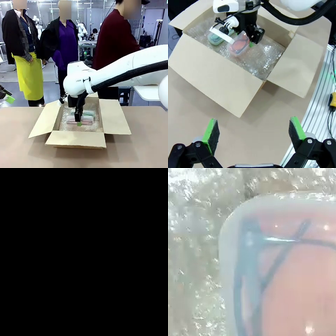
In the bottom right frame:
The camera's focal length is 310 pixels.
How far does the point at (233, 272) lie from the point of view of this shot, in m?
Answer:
Roughly 0.115 meters
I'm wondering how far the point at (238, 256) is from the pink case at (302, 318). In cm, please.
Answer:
Roughly 3.3 centimeters
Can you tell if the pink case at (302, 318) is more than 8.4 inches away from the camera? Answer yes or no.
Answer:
No
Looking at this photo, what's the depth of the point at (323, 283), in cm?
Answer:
Roughly 10.9 centimeters
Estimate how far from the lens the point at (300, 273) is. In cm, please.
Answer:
Roughly 11.0 centimeters
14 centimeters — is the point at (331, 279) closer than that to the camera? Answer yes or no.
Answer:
Yes
